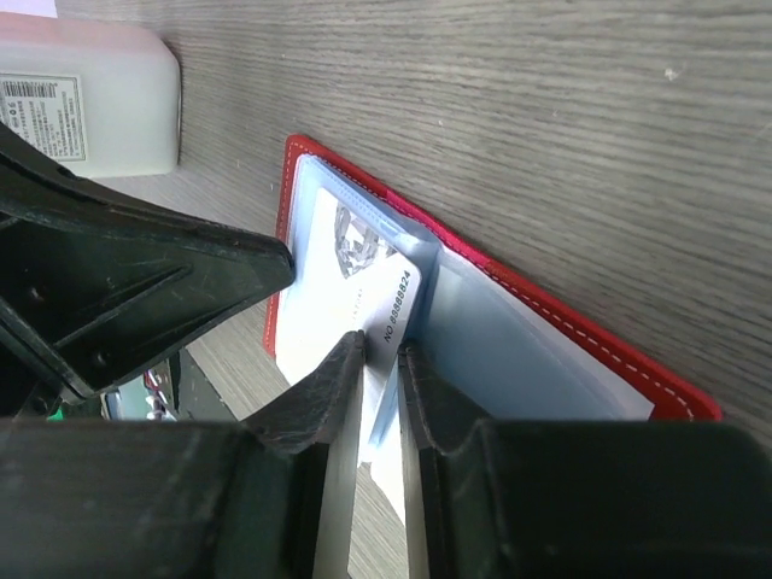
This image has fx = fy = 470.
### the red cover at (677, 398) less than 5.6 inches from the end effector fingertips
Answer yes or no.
yes

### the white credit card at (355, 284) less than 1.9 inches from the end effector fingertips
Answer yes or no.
yes

